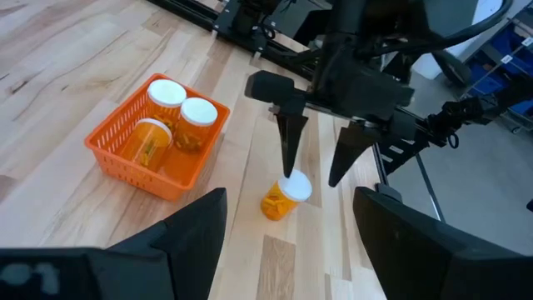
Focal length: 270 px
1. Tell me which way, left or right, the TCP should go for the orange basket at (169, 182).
Compared with the jaws, the orange basket at (169, 182) is off to the left.
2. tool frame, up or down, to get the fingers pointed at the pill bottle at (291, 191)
In gripper coordinates, the vertical direction toward the pill bottle at (291, 191) is down.
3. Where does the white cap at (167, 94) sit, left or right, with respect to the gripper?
To reach the white cap at (167, 94), the hand has to go left.
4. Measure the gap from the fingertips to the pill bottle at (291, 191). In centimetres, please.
The gap from the gripper tips to the pill bottle at (291, 191) is around 21.7 centimetres.
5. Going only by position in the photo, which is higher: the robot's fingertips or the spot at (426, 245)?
The robot's fingertips are higher in the photo.
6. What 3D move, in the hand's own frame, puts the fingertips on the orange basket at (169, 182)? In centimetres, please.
Measured from the fingertips in gripper coordinates, the orange basket at (169, 182) lies 11.1 centimetres left, 6.6 centimetres down and 14.9 centimetres forward.
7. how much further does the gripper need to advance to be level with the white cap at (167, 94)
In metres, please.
Projected onto the approach axis, the distance from the fingertips to the white cap at (167, 94) comes to 0.237 metres.
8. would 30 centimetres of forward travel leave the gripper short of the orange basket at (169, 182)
no
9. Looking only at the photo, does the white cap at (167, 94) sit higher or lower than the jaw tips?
The white cap at (167, 94) is higher in the photo.
